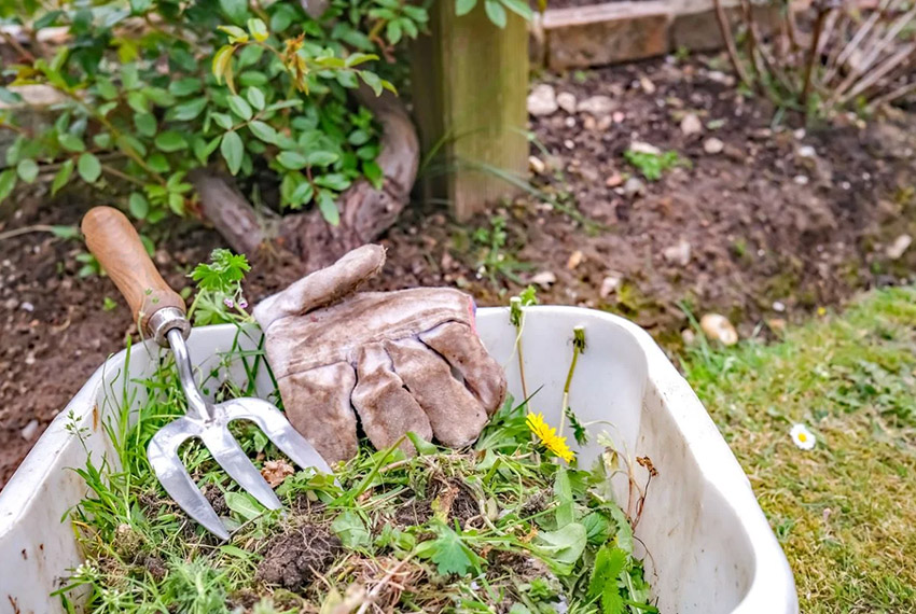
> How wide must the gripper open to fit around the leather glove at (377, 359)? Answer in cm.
14.9 cm
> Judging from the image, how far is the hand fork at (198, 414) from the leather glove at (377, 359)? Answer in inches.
5.2 in
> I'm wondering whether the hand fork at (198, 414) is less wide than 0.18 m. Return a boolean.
true
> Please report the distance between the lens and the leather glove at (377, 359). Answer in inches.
34.0 in
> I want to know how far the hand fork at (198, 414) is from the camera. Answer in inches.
34.1 in
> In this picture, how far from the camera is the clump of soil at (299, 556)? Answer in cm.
75.8 cm
